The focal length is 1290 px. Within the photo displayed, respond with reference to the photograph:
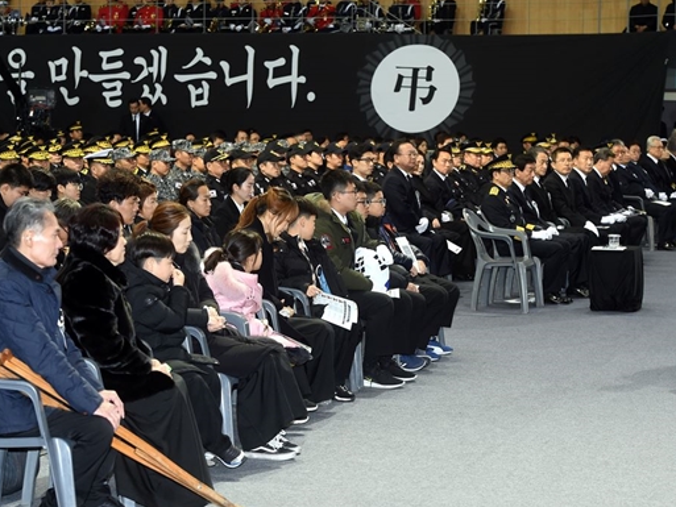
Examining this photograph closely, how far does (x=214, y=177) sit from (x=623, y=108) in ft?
29.0

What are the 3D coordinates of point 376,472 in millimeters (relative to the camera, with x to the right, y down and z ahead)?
(166, 951, 5618)

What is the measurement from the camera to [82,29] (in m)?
20.1

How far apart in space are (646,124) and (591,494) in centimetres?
1296

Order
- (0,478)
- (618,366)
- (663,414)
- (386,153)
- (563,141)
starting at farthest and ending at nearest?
(563,141) → (386,153) → (618,366) → (663,414) → (0,478)

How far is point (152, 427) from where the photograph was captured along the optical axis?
5.02 metres

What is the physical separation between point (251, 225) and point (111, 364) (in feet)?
6.68

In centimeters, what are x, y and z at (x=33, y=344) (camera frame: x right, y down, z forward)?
(-108, 32, 461)

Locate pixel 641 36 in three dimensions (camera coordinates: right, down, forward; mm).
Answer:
(4112, -2950, 17519)

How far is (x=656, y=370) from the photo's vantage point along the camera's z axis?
787cm

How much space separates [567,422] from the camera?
21.5 ft

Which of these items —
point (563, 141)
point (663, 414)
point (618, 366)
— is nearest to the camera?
point (663, 414)

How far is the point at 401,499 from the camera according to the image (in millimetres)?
5207

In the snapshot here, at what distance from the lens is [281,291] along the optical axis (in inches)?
283

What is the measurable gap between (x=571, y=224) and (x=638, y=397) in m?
4.90

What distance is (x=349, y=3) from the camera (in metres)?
19.4

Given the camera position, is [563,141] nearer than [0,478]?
No

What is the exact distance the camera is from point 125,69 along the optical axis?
1903 cm

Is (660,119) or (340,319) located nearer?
(340,319)

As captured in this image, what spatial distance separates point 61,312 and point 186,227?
1194 millimetres

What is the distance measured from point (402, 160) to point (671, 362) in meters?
3.44

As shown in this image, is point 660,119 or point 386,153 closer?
point 386,153

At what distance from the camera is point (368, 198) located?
338 inches
